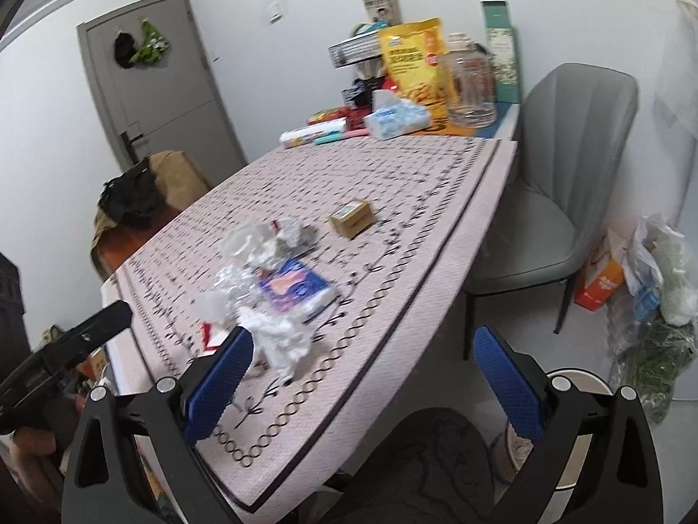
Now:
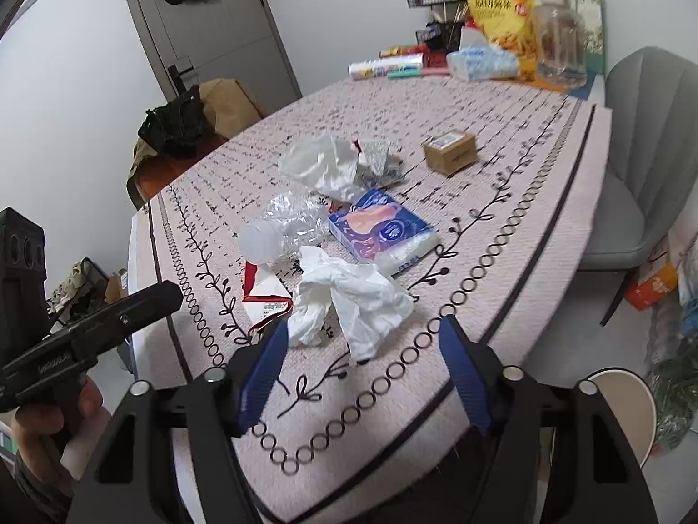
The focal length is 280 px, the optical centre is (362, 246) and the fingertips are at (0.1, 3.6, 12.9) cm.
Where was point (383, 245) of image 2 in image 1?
[295, 301]
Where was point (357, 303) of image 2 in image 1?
[274, 342]
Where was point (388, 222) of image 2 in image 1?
[299, 284]
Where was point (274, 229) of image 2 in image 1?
[221, 295]
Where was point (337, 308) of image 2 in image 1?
[263, 346]
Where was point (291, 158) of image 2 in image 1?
[227, 239]
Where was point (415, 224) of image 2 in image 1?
[318, 283]
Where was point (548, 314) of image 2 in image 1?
[429, 336]
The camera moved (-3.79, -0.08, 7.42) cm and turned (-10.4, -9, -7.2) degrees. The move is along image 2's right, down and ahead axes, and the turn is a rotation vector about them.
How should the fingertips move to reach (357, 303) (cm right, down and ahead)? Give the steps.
In image 1: (274, 342)
Lens distortion: too large to triangulate
Depth by eye ≈ 14.0 cm
Right of the camera = (x − centre x) × depth / focal length = (357 − 362) × 14.0 / 280 = -0.2 cm
Down from the camera = (y − centre y) × depth / focal length = (303 − 246) × 14.0 / 280 = 2.9 cm
From the fingertips = (right, down, depth) − fingertips = (-0.2, 2.9, 14.0) − (0.1, 3.6, 12.9) = (-0.3, -0.7, 1.1) cm
Between the fingers? maybe
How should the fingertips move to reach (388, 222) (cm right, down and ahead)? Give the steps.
In image 1: (299, 284)
Lens distortion: small
Without the rotation = (299, 284) rotated by (10.4, 9, 7.2) degrees = (343, 227)
Parallax in x = 343 − 388 = -45 px
Pixels from centre = 343 − 362 = -19 px
Depth = (focal length × move right − pixels from centre × move ahead) / parallax = (280 × (-3.79) − (-19) × 7.42) / (-45) = (-1061.2 − (-140.98)) / (-45) = -920.22 / (-45) = 20.4 cm
Right of the camera = (x − centre x) × depth / focal length = (388 − 362) × 20.4 / 280 = 1.9 cm
Down from the camera = (y − centre y) × depth / focal length = (222 − 246) × 20.4 / 280 = -1.7 cm
From the fingertips = (right, down, depth) − fingertips = (1.9, -1.7, 20.4) − (0.1, 3.6, 12.9) = (1.8, -5.3, 7.5) cm
Between the fingers? no
